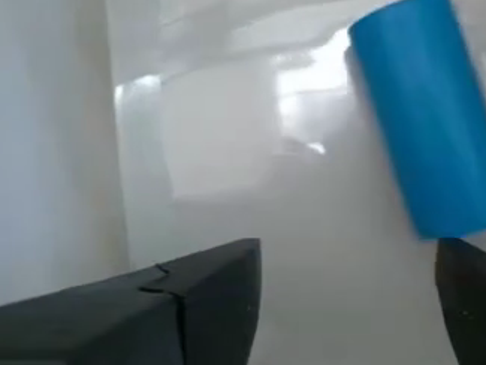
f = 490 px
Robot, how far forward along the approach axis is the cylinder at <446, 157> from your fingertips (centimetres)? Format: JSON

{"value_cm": 2.3}

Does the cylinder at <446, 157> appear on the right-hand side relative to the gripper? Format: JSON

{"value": true}

